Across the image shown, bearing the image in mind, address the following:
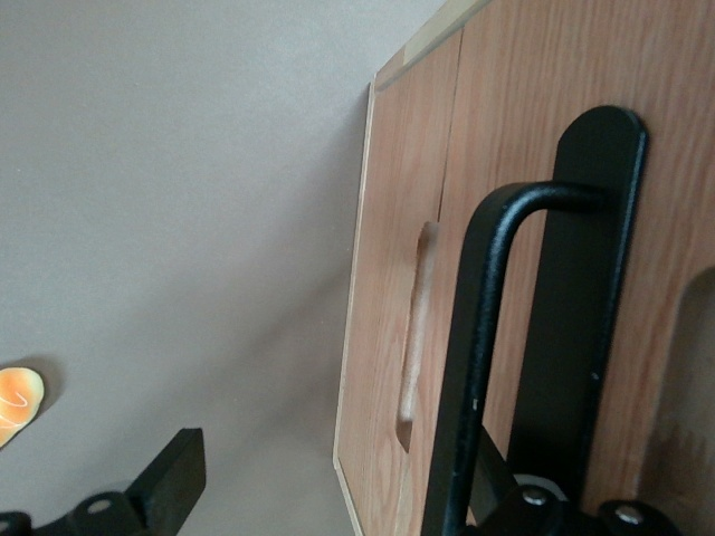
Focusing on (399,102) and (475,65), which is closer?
(475,65)

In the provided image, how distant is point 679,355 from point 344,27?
31.3 centimetres

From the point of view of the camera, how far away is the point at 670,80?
0.307 ft

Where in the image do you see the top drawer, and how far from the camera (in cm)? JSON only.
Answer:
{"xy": [535, 201], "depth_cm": 10.3}

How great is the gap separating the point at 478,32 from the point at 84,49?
0.844ft

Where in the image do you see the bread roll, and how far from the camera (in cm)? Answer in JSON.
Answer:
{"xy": [17, 400], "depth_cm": 29.3}

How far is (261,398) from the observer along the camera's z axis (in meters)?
0.36

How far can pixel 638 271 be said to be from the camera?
98mm

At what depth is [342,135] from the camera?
33.3cm

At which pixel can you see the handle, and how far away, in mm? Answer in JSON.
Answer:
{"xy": [476, 367], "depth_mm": 102}

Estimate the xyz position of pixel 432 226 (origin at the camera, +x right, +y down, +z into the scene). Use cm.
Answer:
(3.4, -2.3, 20.5)

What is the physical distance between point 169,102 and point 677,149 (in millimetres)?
304

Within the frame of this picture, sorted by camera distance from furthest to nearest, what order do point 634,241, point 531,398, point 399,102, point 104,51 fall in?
1. point 104,51
2. point 399,102
3. point 531,398
4. point 634,241

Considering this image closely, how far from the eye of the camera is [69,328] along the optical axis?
0.31 meters

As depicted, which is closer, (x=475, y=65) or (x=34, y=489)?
(x=475, y=65)

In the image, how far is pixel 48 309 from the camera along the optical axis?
0.30m

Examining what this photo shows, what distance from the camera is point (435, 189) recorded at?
204mm

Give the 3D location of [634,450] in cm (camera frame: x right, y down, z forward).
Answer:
(6.2, 4.0, 9.7)

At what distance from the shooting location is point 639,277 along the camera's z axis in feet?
0.32

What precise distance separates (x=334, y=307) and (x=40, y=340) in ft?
0.70
